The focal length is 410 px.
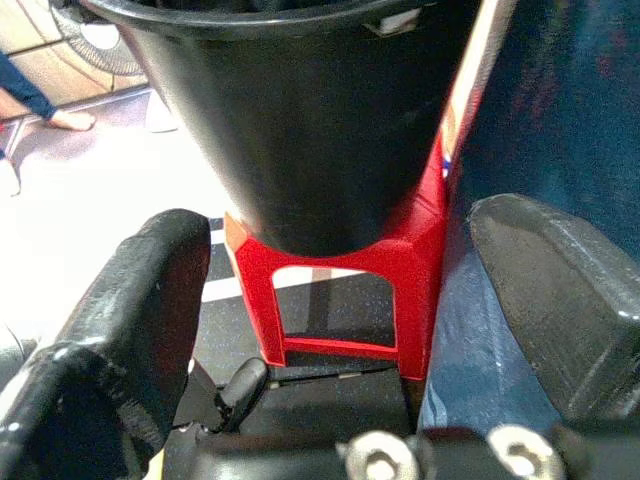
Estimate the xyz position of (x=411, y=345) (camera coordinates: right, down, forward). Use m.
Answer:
(0.145, 0.174, 0.636)

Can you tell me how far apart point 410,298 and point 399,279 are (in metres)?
0.05

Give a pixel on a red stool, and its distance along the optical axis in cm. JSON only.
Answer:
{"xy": [399, 280], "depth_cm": 50.4}

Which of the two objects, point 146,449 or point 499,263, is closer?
point 146,449

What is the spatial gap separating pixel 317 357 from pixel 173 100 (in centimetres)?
64.9

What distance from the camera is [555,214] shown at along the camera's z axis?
7.8 cm

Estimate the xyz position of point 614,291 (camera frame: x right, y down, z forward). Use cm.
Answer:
(4.4, 0.8, 6.0)

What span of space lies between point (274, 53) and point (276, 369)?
0.72 m

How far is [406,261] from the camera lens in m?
0.47

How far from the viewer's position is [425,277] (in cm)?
49.5

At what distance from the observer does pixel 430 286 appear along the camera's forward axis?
51.4 centimetres

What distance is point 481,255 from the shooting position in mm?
101

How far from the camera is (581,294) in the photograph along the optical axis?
0.07 meters

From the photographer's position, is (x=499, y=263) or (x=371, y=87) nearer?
(x=499, y=263)

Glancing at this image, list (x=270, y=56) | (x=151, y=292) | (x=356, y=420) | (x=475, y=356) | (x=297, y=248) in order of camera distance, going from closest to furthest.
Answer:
(x=151, y=292), (x=270, y=56), (x=475, y=356), (x=297, y=248), (x=356, y=420)

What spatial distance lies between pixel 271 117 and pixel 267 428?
2.228ft

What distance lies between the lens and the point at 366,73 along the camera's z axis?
221 millimetres

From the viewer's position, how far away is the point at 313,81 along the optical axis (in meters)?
0.22
